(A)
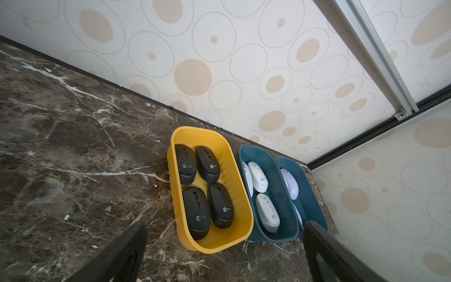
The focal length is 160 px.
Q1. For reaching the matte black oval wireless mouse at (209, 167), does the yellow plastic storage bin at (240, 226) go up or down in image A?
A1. up

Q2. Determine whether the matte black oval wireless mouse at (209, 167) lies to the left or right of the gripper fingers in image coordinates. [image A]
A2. left

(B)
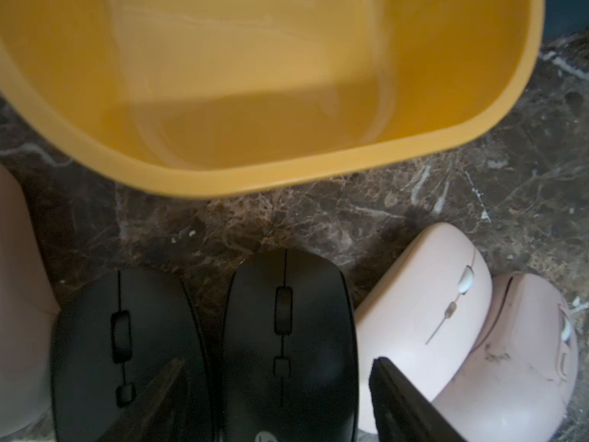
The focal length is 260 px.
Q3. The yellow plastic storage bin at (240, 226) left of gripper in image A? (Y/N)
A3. N

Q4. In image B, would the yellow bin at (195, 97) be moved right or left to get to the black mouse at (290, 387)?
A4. right

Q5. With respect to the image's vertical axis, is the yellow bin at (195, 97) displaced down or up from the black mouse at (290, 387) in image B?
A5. up

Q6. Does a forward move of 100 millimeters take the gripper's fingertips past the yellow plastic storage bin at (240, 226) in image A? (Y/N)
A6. N

